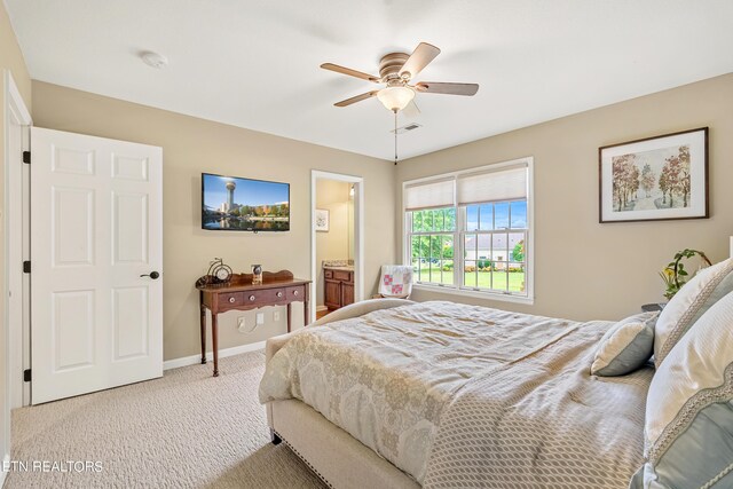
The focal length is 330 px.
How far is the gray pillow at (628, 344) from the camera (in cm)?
127.2
